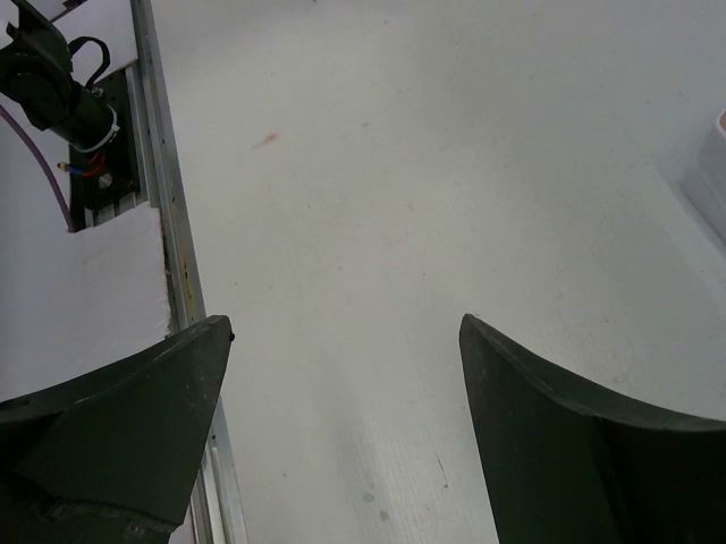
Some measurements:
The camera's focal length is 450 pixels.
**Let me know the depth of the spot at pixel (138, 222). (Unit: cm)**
47.6

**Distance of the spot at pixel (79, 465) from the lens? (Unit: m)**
0.072

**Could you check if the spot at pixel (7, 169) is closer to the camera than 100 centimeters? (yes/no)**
Yes.

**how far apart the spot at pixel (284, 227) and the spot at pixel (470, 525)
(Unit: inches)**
11.1

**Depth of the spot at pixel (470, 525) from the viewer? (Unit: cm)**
28.5

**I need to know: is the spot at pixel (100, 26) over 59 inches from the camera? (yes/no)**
No.

